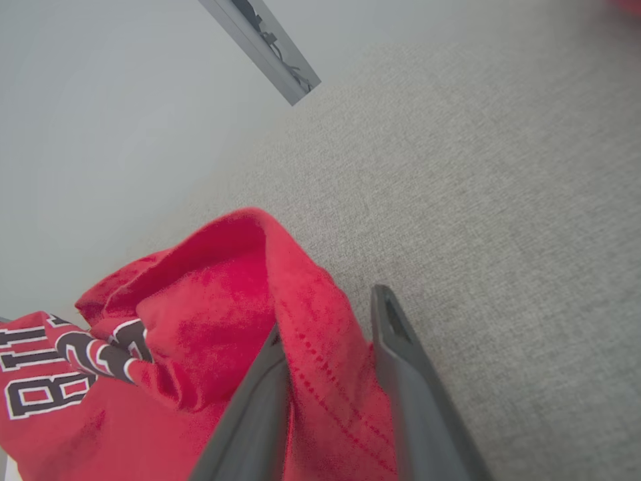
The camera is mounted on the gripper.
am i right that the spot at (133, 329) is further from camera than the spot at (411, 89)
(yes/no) no
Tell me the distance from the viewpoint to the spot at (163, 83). 59.4 cm
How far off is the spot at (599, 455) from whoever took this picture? 8.2 cm
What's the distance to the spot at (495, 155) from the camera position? 15.5 cm
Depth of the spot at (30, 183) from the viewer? 67.5 cm
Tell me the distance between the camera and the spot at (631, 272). 9.9 cm
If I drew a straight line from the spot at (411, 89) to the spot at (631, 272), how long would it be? 18.3 cm
